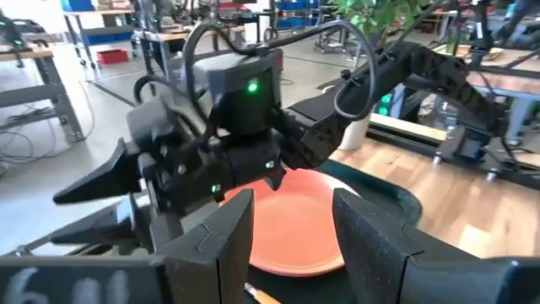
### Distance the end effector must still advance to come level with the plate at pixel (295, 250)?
25.1 centimetres

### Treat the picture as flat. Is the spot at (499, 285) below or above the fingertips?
Below

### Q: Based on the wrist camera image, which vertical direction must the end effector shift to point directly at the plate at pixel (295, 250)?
Down

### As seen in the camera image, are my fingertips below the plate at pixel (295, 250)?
No

